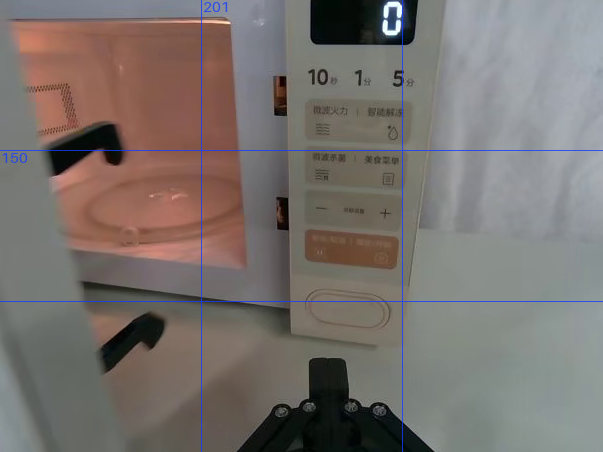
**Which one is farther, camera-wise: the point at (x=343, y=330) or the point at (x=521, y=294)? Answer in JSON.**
{"value": "point at (x=521, y=294)"}

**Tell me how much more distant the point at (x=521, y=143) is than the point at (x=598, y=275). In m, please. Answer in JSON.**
{"value_m": 0.111}

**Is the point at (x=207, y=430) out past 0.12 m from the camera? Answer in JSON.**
{"value": true}

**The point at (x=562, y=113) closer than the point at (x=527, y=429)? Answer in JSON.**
{"value": false}

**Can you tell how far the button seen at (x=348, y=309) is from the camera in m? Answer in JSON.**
{"value_m": 0.267}

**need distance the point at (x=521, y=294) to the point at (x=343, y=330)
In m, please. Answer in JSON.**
{"value_m": 0.193}

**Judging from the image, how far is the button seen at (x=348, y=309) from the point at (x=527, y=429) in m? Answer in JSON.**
{"value_m": 0.128}

